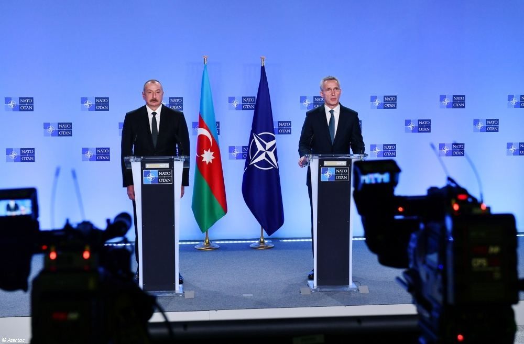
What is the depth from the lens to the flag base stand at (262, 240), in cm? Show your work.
Opposite edges: (263, 228), (251, 247)
True size across the view: about 26.3 cm
Apparent size = sqrt((263 - 251)^2 + (247 - 228)^2) = 22 px
Focal length: about 530 px
Distance from the camera = focal length * true size / apparent size = 530 * 26.3 / 22 = 633.6 cm
